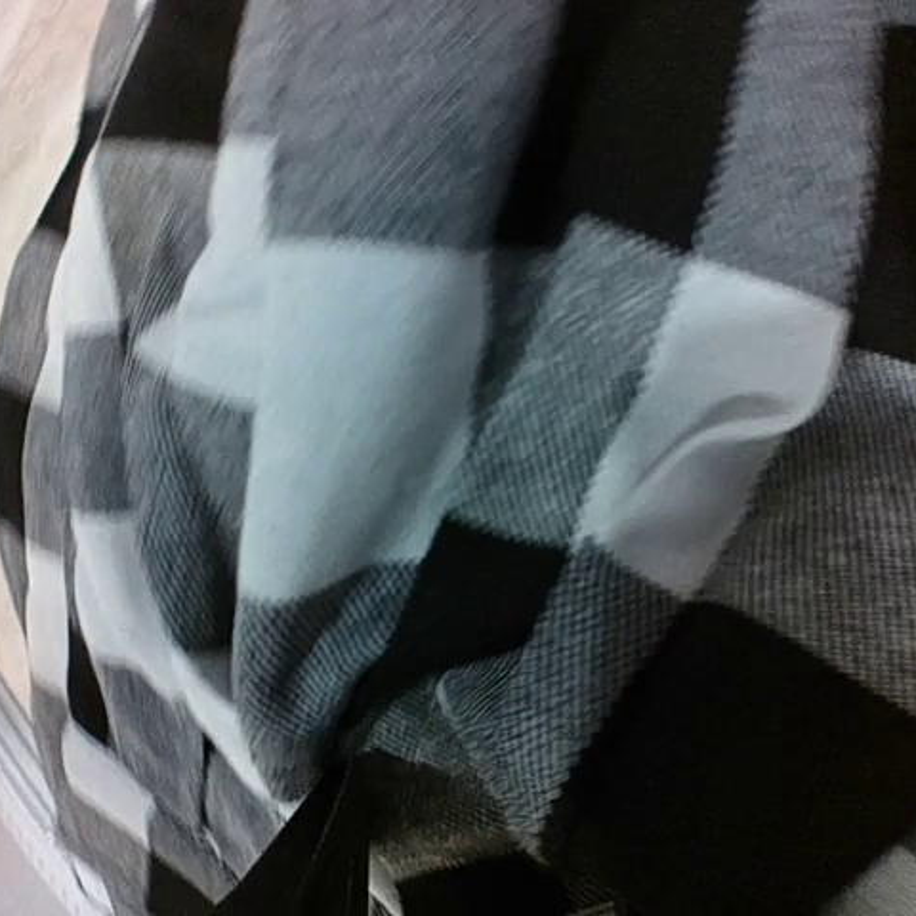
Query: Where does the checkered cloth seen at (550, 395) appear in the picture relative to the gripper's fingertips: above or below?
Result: Above.
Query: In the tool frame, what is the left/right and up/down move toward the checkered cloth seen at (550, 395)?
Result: 0.3 inches right, 2.5 inches up.
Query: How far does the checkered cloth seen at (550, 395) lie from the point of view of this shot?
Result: 2.8 inches.
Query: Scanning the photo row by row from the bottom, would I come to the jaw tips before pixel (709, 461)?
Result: Yes.
